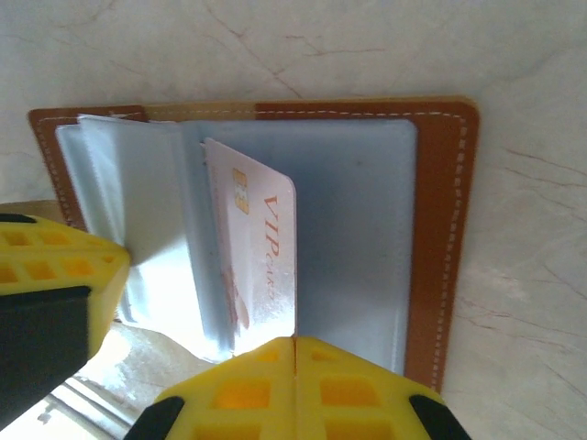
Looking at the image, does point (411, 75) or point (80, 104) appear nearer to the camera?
point (411, 75)

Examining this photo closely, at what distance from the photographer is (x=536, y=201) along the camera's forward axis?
3.44 inches

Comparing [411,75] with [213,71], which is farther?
[213,71]

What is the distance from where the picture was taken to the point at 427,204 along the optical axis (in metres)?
0.096

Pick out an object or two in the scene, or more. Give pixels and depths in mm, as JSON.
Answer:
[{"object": "white VIP credit card", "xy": [267, 248], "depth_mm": 102}]

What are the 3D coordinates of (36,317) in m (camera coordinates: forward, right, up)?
(0.104, -0.074, -0.028)

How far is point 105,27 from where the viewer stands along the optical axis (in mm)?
118

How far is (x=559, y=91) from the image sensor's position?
77 millimetres

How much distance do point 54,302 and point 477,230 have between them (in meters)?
0.123

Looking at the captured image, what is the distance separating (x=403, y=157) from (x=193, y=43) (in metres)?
0.071

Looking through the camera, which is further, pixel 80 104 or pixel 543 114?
pixel 80 104

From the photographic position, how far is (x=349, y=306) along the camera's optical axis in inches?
4.62

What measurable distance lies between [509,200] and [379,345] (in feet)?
0.199

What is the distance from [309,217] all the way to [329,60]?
0.044m

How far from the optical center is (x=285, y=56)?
0.098 metres

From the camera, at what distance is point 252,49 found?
0.333 ft

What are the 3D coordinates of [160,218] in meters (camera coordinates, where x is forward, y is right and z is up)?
(0.130, -0.046, 0.001)

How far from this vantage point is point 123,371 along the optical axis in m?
0.209
